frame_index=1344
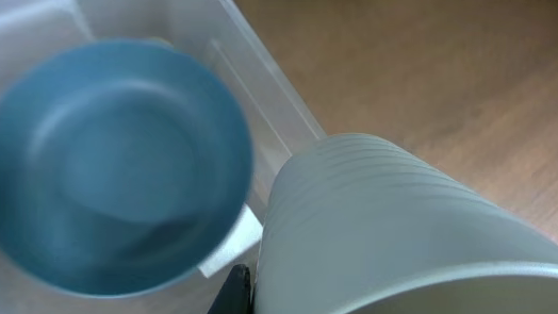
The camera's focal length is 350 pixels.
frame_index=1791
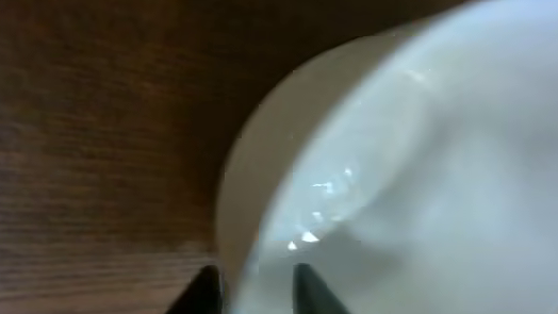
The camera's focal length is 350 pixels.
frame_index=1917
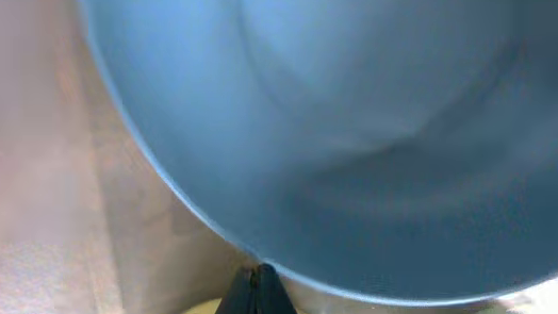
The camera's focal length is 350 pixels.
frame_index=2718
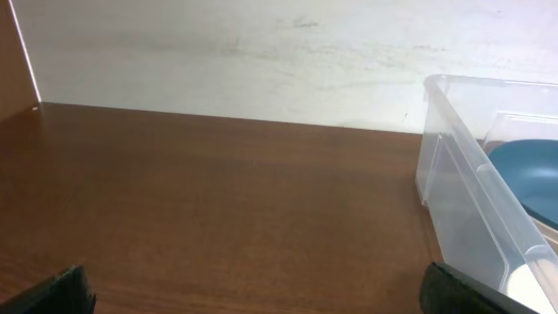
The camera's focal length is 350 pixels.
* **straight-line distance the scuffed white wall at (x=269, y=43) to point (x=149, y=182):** 30.1 centimeters
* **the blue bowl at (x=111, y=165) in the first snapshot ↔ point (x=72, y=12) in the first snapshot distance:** 14.0 centimeters
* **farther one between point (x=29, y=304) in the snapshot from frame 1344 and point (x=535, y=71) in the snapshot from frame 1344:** point (x=535, y=71) in the snapshot from frame 1344
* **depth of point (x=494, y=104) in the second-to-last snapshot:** 16.3 centimeters
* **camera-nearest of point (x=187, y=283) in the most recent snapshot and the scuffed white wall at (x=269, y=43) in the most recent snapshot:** point (x=187, y=283) in the most recent snapshot
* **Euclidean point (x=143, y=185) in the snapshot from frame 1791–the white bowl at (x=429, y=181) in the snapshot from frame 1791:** 9.2 centimeters
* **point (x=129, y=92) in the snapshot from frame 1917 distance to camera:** 10.2 centimeters
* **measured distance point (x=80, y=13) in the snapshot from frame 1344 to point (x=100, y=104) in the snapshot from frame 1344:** 8.3 centimeters
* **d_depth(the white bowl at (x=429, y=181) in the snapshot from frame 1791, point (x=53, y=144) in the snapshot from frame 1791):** 3.9 centimeters
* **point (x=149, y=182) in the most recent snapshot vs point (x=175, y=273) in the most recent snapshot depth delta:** 13.0 centimeters
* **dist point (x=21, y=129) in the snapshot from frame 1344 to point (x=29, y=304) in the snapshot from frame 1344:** 14.6 centimeters
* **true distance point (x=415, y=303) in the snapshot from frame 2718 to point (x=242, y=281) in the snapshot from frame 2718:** 15.2 centimeters
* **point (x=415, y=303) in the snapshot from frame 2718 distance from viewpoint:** 30.2 centimeters
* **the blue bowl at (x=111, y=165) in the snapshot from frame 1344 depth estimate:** 30.5 centimeters
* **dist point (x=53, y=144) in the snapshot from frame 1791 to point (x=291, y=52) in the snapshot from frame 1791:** 6.7 centimeters
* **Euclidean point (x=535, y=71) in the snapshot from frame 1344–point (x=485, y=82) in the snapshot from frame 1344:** 9.4 centimeters
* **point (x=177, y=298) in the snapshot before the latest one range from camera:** 17.0 centimeters
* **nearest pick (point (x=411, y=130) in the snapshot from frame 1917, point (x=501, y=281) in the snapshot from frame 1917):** point (x=501, y=281) in the snapshot from frame 1917
